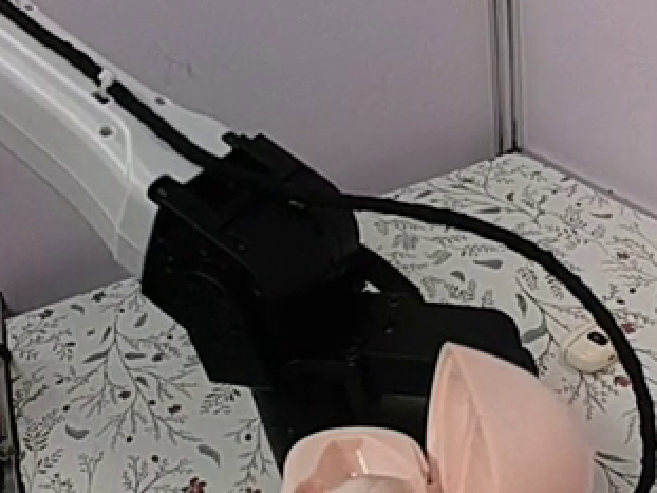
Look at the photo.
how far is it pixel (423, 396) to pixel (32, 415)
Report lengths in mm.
476

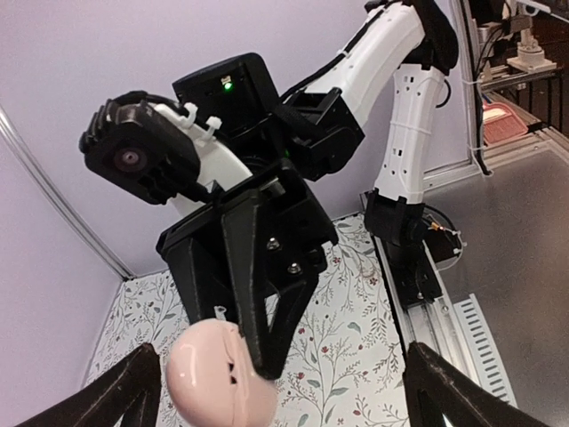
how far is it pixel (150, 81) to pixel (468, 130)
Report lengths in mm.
672

